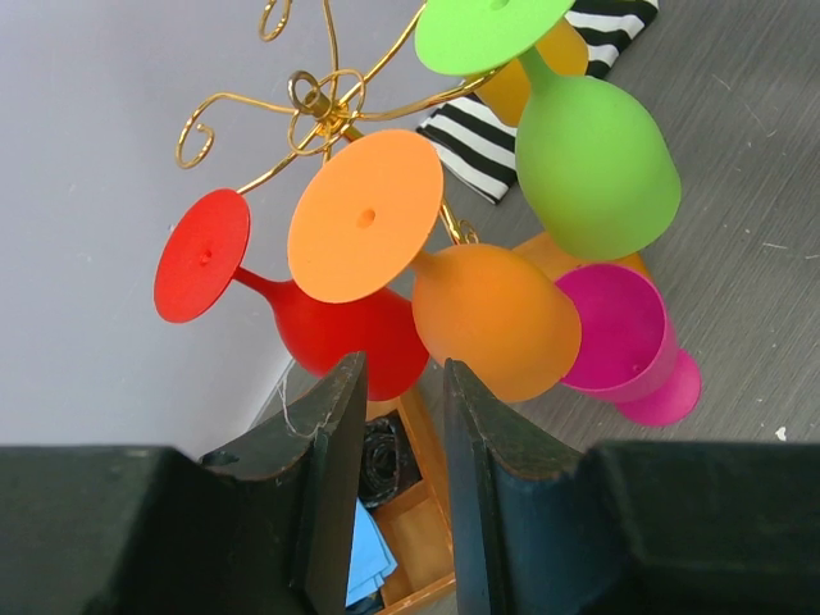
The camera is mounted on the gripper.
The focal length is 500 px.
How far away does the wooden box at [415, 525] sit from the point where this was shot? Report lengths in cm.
51.0 centimetres.

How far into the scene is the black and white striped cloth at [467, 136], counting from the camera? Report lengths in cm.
65.1 centimetres.

